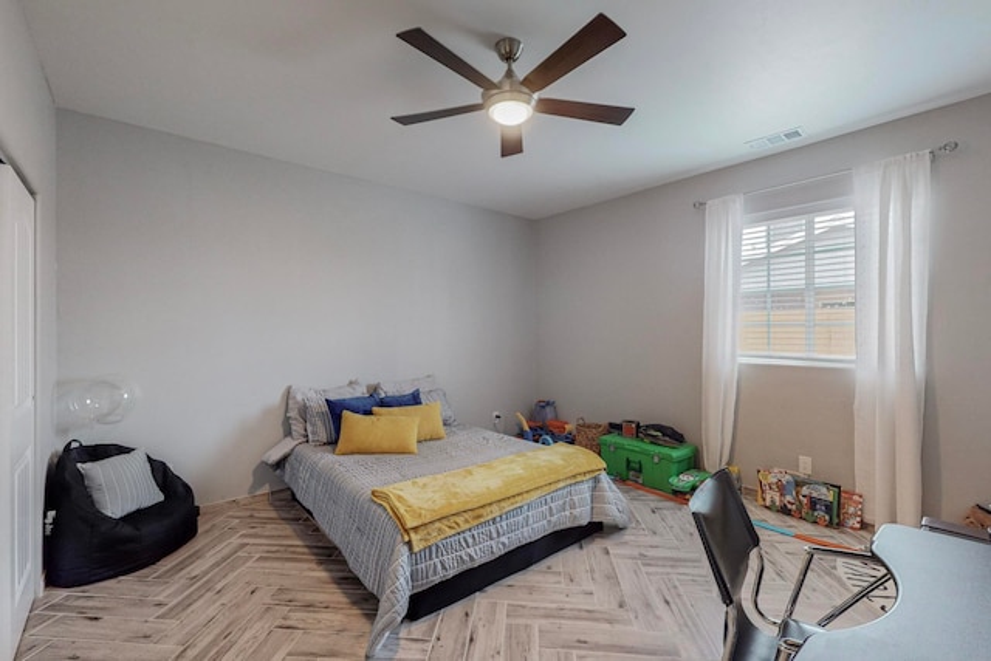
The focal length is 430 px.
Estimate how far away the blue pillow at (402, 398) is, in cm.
360.5
